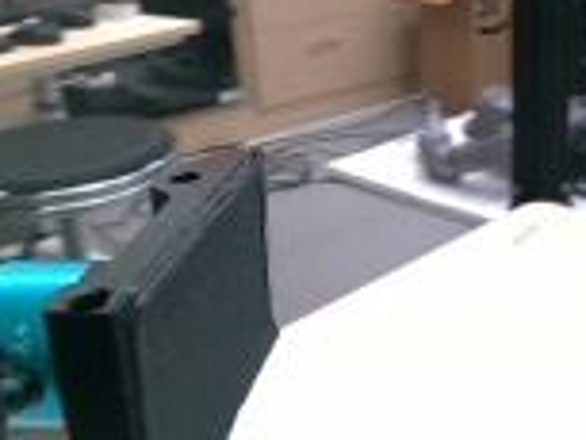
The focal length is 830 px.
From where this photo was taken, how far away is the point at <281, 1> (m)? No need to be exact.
3.0 m.
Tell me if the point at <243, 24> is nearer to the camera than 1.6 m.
No.
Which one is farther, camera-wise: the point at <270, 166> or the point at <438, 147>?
The point at <270, 166>.
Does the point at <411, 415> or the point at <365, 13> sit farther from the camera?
The point at <365, 13>.
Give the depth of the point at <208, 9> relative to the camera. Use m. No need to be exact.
2.9 m.
